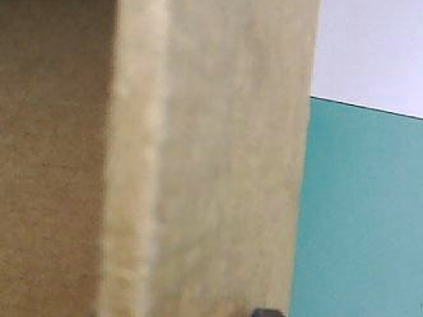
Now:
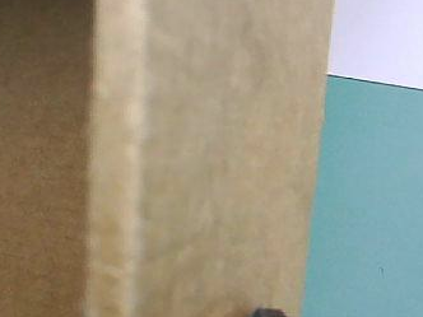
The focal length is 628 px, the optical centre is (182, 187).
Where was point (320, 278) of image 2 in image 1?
[349, 301]
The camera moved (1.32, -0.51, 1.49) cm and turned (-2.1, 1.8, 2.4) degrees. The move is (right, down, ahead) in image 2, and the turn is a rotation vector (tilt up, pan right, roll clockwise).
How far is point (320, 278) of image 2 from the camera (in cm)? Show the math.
Match in image 1: (349, 301)
Lens distortion: small
Corrected for the turn = (349, 301) rotated by (2.1, -1.8, -2.4) degrees = (331, 270)
Disparity in x = 331 - 320 = 11 px
Pixels from centre = 331 - 182 = 149 px
Depth = (focal length * move right - pixels from centre * move ahead) / disparity = (628 * 1.32 - 149 * 1.49) / 11 = (828.96 - 222.01) / 11 = 606.95 / 11 = 55.2 cm
